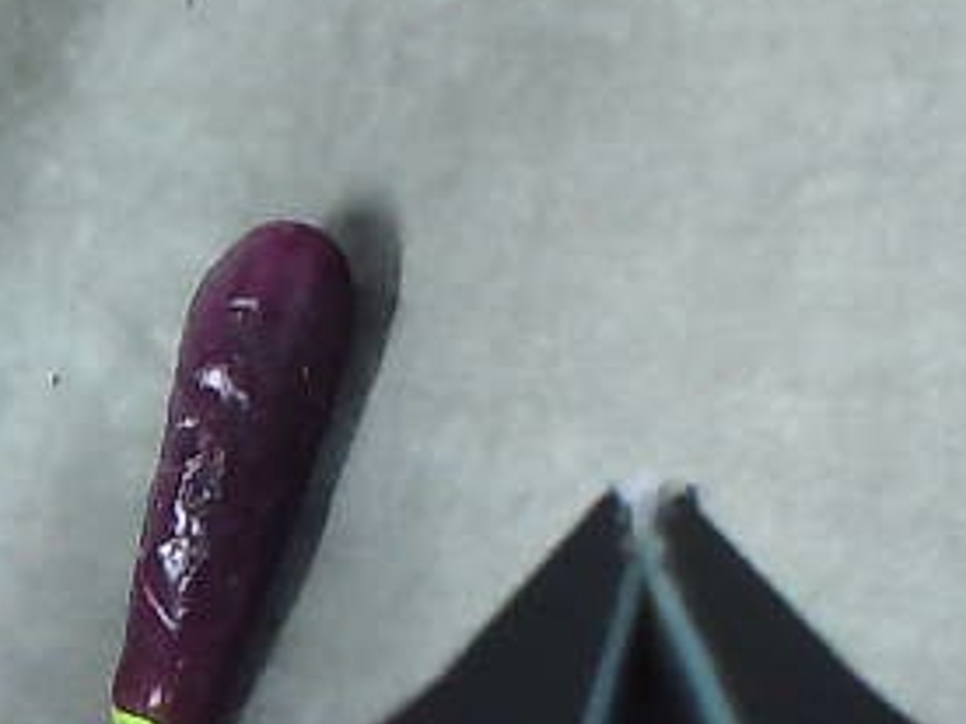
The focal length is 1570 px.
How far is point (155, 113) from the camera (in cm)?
53.5
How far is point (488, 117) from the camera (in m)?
0.47
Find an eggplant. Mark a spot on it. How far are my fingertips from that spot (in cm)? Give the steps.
Where the fingertips would meet: pixel (656, 526), depth ≈ 13.4 cm
Eggplant: pixel (267, 316), depth ≈ 44.4 cm
Ahead = object depth - fingertip depth = 44.4 - 13.4 = 31.0 cm
Right of the fingertips ≈ -11.0 cm
Down from the fingertips ≈ 0.1 cm
Straight-line distance = √(ahead² + right² + down²) = √(31.0² + (-11.0)² + 0.1²) = 32.9 cm
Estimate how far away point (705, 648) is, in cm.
10.1
